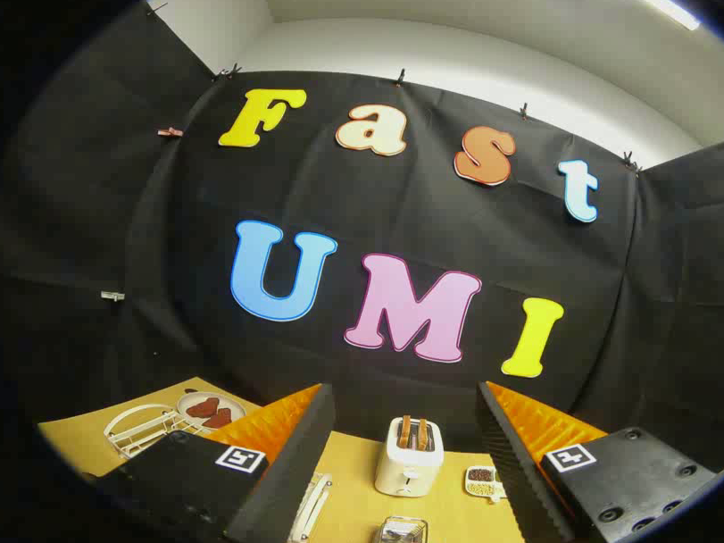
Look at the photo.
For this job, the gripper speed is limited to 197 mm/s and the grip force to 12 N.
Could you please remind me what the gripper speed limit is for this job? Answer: The gripper speed limit is 197 mm/s.
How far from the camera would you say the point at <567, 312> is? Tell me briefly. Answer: Looks like 31.3 inches.
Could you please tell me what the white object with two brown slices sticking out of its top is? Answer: It is a toaster with two slices of bread in it.
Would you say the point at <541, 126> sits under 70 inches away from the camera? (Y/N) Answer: Y.
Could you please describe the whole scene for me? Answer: A black cloth backdrop carries large colourful letters spelling "Fast UMI", with a pale wall and ceiling visible above it. Below, a yellowish tabletop holds a white toaster, a pan with dark reddish-brown pieces in it, white racks and a small divided dish. Two gripper fingers with orange inserts and black-and-white markers reach in from the bottom of the view.
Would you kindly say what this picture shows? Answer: A gripper with orange and black fingers faces a tabletop with kitchen items, in front of a black cloth backdrop with colourful letters on it.
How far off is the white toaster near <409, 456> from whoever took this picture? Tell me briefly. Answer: Roughly 18.3 inches from the viewpoint.
